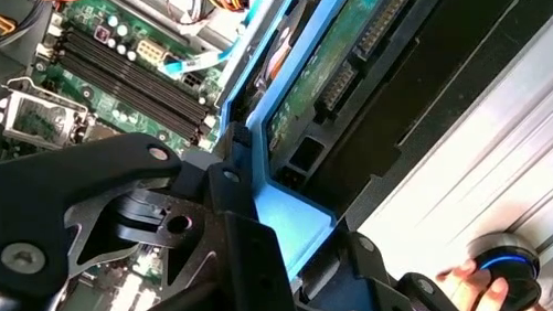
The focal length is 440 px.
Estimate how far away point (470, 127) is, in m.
0.379
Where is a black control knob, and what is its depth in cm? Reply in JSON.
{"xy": [506, 254], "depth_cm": 40.9}
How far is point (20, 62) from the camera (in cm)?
38.5
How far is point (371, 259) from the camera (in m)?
0.122
